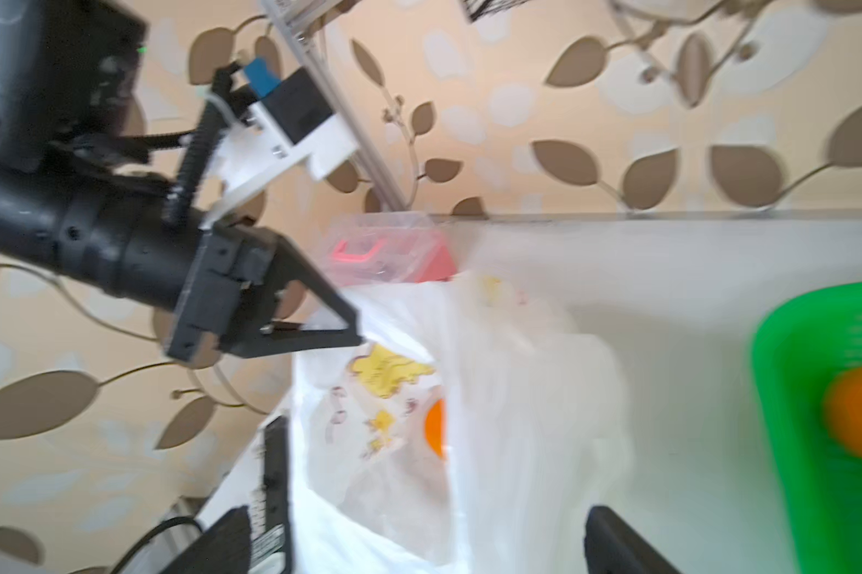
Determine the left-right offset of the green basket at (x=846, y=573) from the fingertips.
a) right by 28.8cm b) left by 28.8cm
a)
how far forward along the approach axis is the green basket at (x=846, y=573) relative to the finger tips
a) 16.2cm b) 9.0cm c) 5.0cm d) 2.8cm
b)
